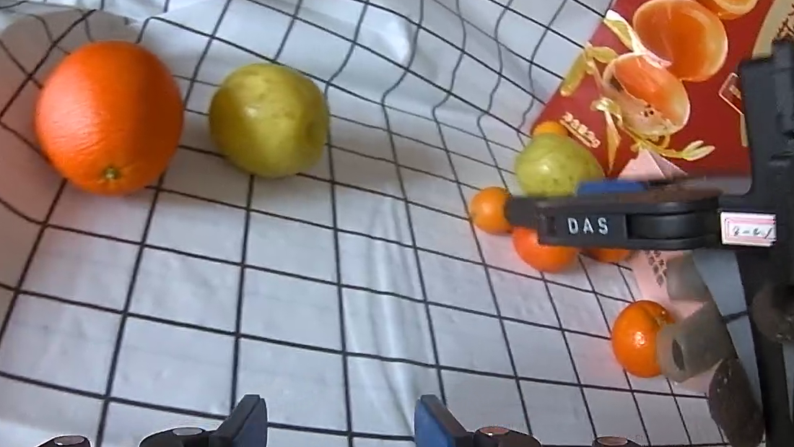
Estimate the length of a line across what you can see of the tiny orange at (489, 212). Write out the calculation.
Actual size ~ 2.8 cm
Opposite edges: (488, 187), (490, 232)
Apparent size = sqrt((490 - 488)**2 + (232 - 187)**2) = 45 px
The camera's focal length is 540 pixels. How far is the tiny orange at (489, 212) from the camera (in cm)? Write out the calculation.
Depth = focal length * actual size / apparent size = 540 * 2.8 / 45 = 33.6 cm
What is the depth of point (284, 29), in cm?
35.0
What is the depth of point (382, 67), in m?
0.38
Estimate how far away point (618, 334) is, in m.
0.29
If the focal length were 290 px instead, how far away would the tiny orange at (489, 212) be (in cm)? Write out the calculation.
Depth = focal length * actual size / apparent size = 290 * 2.8 / 45 = 18.0 cm
